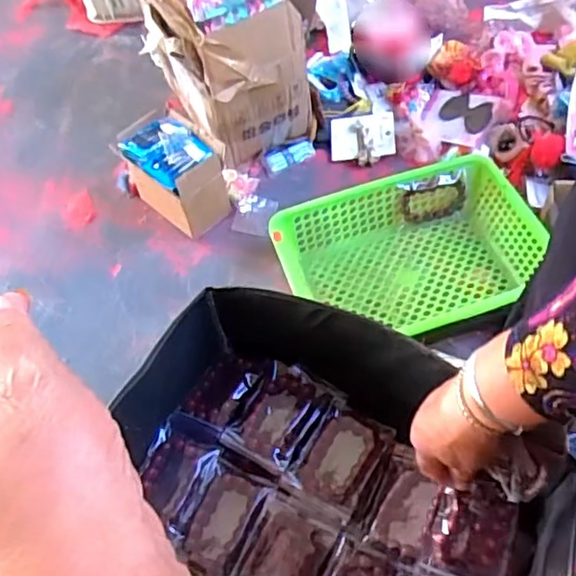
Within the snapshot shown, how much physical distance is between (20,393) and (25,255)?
2.612 feet

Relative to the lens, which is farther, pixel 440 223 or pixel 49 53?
pixel 49 53

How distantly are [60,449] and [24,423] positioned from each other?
1.3 cm

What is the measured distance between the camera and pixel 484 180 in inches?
34.25

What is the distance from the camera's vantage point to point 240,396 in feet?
2.334

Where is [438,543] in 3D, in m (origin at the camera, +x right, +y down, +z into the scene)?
(0.130, 0.220, 0.531)

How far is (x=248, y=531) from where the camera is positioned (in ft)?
2.071

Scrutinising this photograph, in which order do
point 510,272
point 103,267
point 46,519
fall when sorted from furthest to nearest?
point 103,267 > point 510,272 > point 46,519

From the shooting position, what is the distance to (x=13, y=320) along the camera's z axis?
8.50 inches

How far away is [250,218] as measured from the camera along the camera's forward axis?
934 millimetres

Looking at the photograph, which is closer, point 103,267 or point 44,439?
point 44,439

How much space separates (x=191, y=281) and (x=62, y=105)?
1.620ft

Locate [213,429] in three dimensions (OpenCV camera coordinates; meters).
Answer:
(-0.083, 0.157, 0.686)

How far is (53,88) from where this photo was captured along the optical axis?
1.166 m

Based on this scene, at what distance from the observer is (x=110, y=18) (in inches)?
50.26

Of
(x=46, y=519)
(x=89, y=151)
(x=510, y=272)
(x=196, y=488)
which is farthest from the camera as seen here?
(x=89, y=151)

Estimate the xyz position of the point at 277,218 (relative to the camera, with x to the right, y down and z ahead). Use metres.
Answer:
(-0.014, -0.095, 0.834)

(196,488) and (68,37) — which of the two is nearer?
(196,488)

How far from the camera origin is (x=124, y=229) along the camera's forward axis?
961mm

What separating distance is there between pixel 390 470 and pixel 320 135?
59.3 centimetres

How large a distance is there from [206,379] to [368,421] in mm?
199

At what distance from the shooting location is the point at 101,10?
1263 mm

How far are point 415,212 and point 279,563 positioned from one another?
1.692 ft
